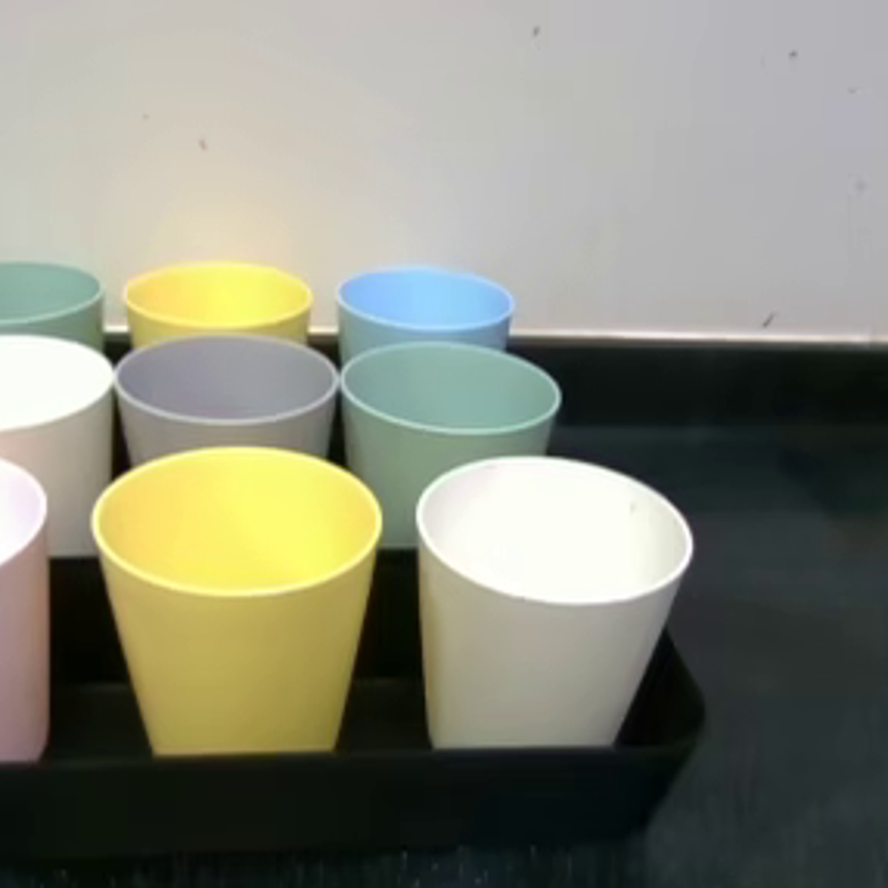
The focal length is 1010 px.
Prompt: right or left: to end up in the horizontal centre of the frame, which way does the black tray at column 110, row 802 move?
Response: right

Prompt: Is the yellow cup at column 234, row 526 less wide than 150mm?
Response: yep

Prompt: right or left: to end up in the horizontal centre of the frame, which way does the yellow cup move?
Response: right

